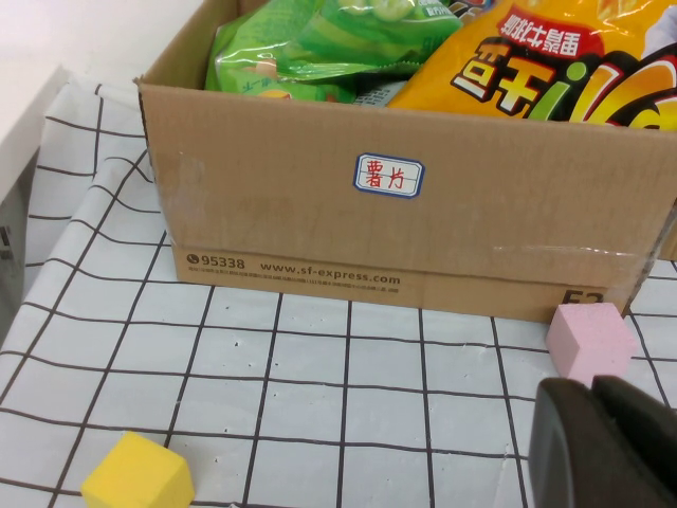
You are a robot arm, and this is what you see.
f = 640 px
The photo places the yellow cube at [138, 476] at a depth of 11in.
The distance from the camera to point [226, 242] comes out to 16in.
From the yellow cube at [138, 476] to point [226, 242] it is 6in.
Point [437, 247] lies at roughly 15in from the camera.
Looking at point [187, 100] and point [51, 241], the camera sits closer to point [187, 100].
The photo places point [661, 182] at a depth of 13in.
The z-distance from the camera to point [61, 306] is 16in.
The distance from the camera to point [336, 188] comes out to 14in.
